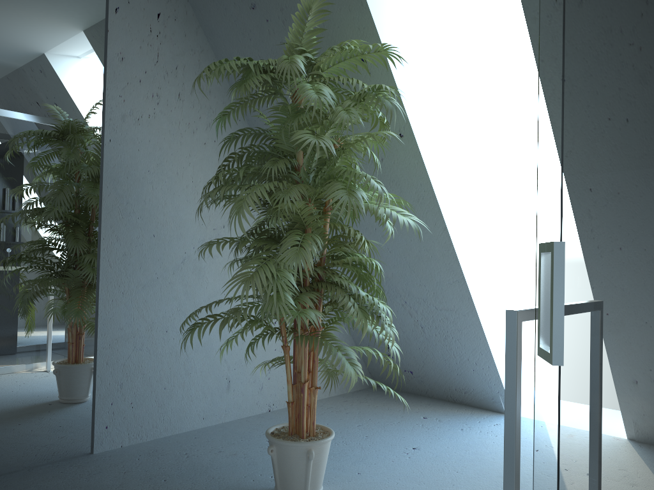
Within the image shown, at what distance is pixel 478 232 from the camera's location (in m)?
3.29

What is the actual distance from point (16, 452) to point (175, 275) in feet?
3.60

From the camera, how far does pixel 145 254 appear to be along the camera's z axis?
9.71ft

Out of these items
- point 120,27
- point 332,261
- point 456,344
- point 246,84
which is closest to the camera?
point 246,84

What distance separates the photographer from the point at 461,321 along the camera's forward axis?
341 cm

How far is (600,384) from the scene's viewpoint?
28.0 inches

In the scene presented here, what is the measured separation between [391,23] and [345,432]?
7.14 feet

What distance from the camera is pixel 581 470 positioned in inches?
27.9

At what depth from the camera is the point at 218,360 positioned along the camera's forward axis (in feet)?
10.8

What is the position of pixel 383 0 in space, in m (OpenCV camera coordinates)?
(0.26, -1.13, 2.62)

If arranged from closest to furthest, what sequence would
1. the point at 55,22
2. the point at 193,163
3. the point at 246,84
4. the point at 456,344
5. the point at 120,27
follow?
the point at 246,84 < the point at 55,22 < the point at 120,27 < the point at 193,163 < the point at 456,344

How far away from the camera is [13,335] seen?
2504mm

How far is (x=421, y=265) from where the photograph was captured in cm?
333

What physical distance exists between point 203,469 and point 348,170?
1540mm

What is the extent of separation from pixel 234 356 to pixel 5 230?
1.44 metres

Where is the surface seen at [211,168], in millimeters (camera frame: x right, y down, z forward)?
(-668, -444, 3264)

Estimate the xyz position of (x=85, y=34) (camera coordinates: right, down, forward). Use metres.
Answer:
(-1.17, -1.02, 2.74)

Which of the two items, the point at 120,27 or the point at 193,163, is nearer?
the point at 120,27

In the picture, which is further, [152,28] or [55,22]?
[152,28]

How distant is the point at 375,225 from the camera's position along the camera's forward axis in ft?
11.0

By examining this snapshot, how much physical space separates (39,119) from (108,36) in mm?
565

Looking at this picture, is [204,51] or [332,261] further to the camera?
[204,51]

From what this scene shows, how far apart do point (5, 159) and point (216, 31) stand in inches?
52.4
